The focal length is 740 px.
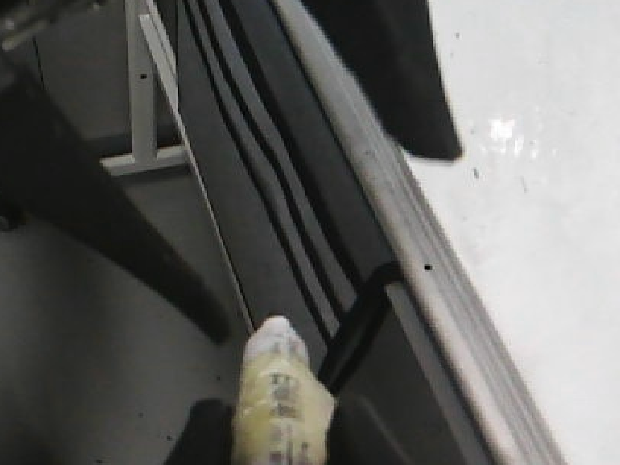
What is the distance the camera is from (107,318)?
123.5 cm

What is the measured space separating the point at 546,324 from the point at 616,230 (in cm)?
3.8

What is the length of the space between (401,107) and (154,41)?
88.6cm

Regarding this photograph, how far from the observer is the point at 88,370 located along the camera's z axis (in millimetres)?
1207

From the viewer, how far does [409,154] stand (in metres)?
0.17

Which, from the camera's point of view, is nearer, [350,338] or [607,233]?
[607,233]

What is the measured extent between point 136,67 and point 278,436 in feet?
3.48

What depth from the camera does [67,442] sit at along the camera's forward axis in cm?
115.9

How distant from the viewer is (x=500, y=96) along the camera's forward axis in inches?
11.14

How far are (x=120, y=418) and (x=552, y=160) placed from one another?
1026mm

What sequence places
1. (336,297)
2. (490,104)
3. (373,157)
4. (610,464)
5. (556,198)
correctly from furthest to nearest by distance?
1. (336,297)
2. (373,157)
3. (490,104)
4. (556,198)
5. (610,464)

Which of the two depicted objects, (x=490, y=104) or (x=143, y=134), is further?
(x=143, y=134)

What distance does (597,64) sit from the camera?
26.5 centimetres

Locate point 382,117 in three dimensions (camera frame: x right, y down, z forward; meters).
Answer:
(0.016, -0.025, 0.166)

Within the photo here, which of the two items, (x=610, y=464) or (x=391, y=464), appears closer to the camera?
(x=391, y=464)

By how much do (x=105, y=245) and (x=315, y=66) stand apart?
21.5 centimetres

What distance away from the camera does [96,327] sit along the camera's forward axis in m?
1.23

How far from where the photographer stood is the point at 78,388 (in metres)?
1.20

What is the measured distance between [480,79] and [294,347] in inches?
6.54

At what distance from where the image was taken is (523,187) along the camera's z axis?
0.27m

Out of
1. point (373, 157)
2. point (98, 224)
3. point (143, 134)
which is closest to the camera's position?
point (98, 224)

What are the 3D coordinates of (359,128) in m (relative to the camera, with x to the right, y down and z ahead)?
(0.021, -0.043, 0.312)

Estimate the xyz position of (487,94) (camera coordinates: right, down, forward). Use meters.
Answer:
(0.067, -0.052, 0.287)
